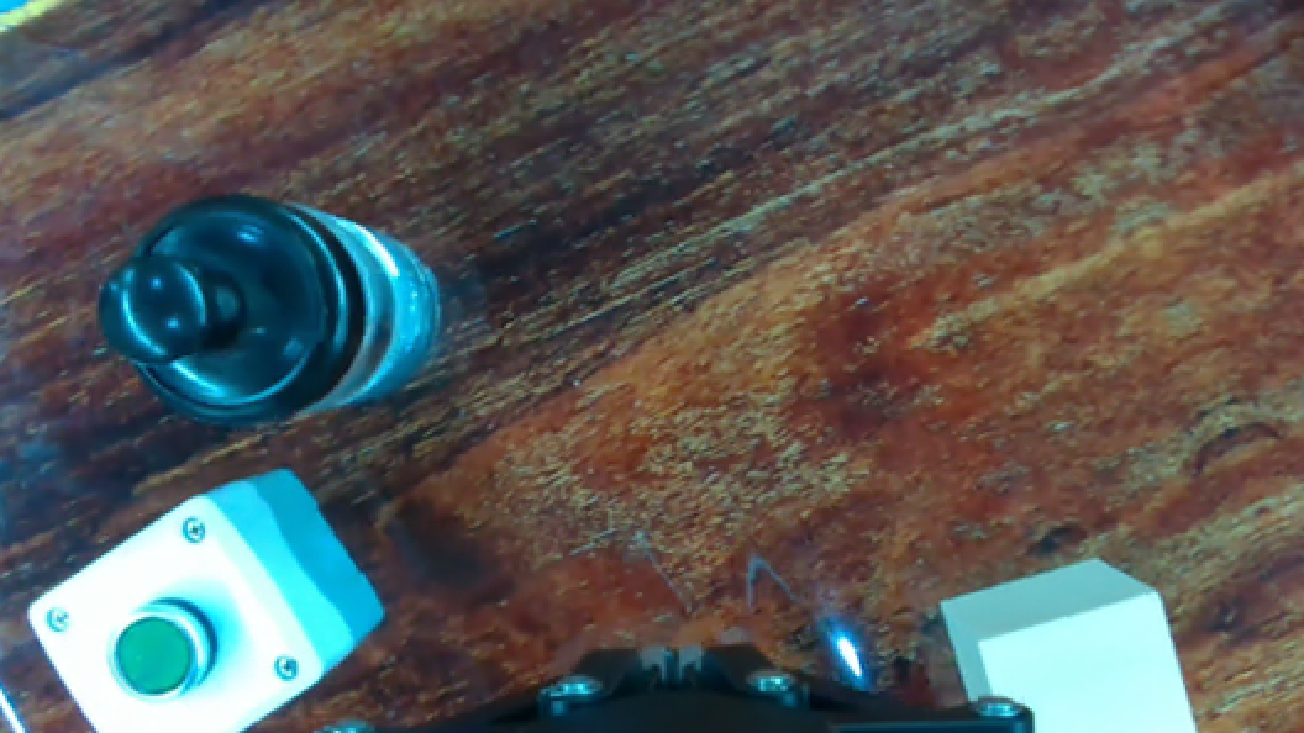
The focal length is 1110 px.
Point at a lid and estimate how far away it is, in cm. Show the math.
Position in the image: (230, 302)
Opposite edges: (158, 227), (324, 393)
Size in pixels = √((324 - 158)² + (393 - 227)²) = 235 px
Actual size ≈ 6.2 cm
Distance from the camera = focal length · actual size / size in pixels = 1110 · 6.2 / 235 = 29.3 cm
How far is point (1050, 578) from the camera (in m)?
0.408
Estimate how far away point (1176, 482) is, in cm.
41.6
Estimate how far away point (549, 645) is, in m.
0.425
